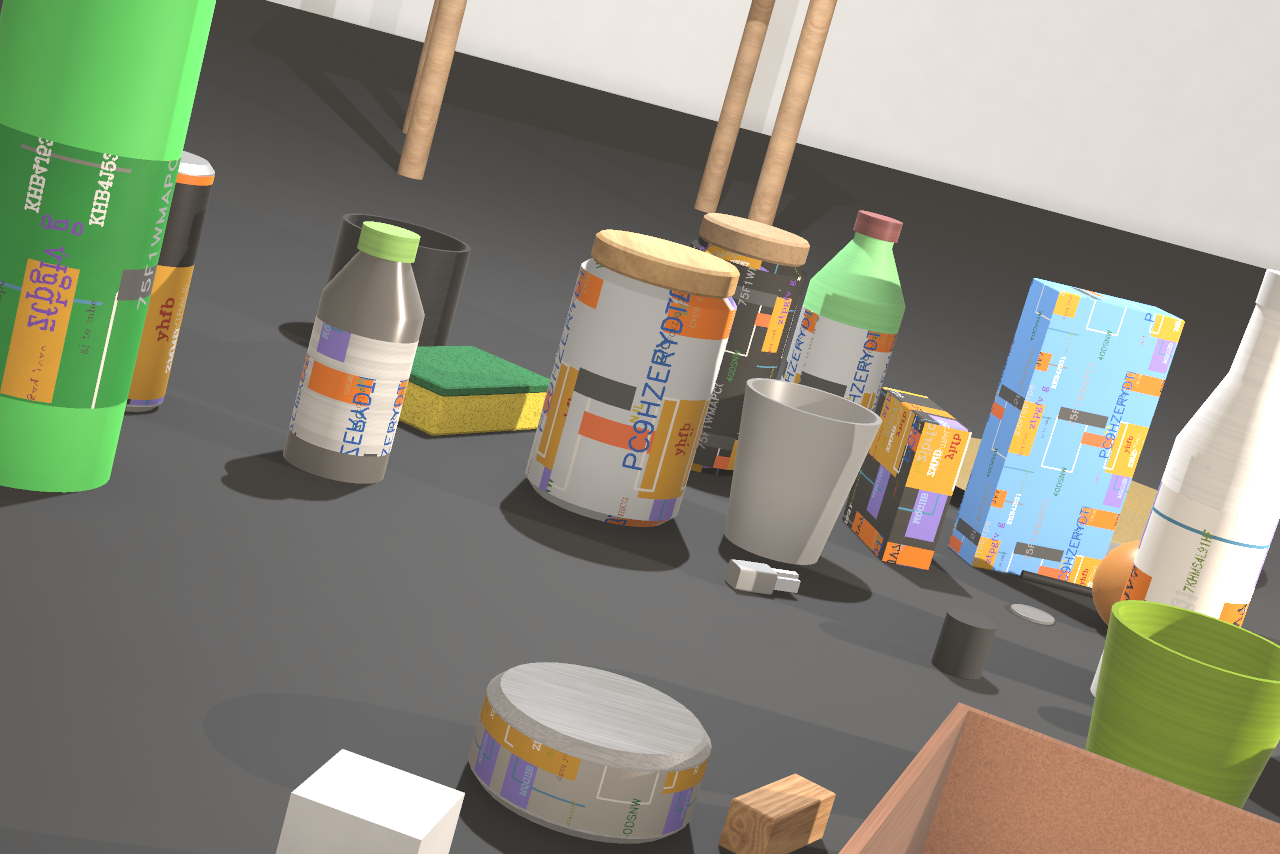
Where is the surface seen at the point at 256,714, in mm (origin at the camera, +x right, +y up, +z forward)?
(-140, -105, 758)

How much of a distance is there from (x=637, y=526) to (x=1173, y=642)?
1.099ft

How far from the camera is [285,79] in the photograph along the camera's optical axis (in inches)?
110.33

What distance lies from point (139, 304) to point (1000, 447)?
54.3 centimetres

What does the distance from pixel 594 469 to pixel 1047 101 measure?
3324 millimetres

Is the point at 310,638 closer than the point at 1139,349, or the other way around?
the point at 310,638

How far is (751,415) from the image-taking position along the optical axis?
1.14 meters

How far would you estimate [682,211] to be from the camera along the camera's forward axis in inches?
101.62

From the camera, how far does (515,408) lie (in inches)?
49.67

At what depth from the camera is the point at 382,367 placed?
3.472 ft

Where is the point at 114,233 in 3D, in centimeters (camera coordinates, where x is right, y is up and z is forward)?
(-22.9, 8.4, 90.8)

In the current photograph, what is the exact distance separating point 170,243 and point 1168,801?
58.1 cm

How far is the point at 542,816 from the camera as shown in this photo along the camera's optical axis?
0.73m

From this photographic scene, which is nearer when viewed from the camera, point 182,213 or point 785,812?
point 785,812

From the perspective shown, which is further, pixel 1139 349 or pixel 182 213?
pixel 1139 349

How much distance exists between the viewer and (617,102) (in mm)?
3974

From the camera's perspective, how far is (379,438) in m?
1.07
